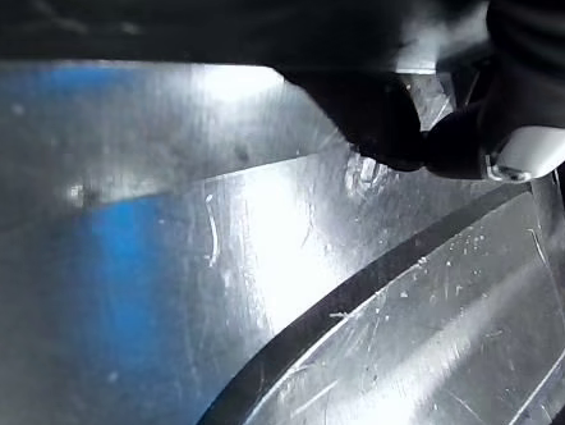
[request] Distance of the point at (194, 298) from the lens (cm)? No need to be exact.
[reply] About 8cm
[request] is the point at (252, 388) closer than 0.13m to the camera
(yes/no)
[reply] Yes
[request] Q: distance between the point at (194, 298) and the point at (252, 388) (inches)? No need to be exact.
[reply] About 1in
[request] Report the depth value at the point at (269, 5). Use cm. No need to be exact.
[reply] About 7cm
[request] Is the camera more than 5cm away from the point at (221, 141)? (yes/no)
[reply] Yes
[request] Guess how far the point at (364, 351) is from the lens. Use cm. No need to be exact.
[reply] About 10cm
